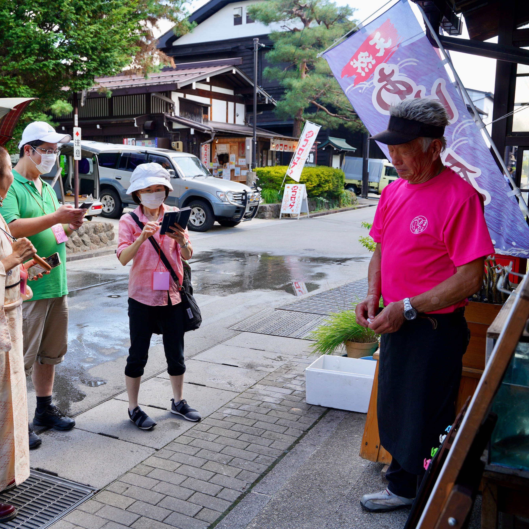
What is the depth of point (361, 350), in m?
4.691
